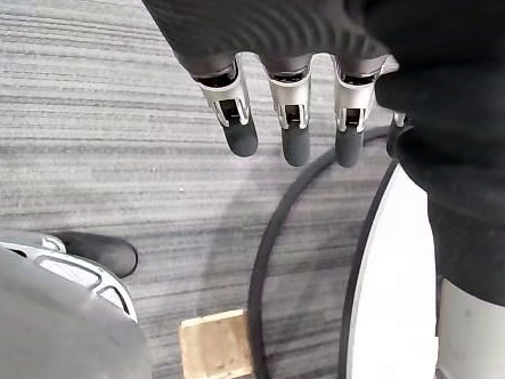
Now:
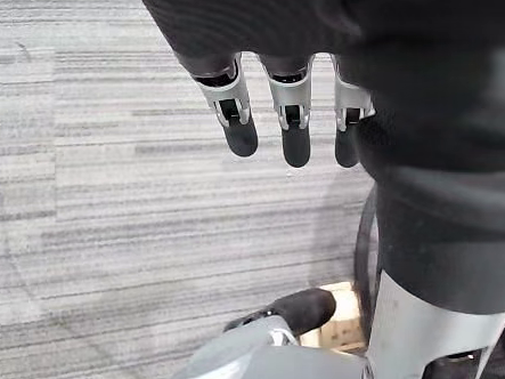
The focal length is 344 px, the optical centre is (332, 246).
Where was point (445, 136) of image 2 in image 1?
on the gripper
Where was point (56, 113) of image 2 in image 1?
out of view
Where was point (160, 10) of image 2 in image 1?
on the gripper
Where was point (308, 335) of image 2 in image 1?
[191, 364]
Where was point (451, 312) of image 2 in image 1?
on the gripper
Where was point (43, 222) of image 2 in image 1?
out of view
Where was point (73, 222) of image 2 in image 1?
out of view
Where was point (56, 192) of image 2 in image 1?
out of view
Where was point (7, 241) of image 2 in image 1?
out of view
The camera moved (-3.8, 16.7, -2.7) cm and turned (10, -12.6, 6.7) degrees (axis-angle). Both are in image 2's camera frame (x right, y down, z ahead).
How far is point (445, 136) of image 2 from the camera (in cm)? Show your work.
Match in image 1: it moves with the camera, so can't triangulate
Estimated depth ≈ 5.3 cm
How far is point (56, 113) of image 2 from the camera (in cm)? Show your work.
Match in image 1: out of view, so can't triangulate
Estimated depth ≈ 59.0 cm
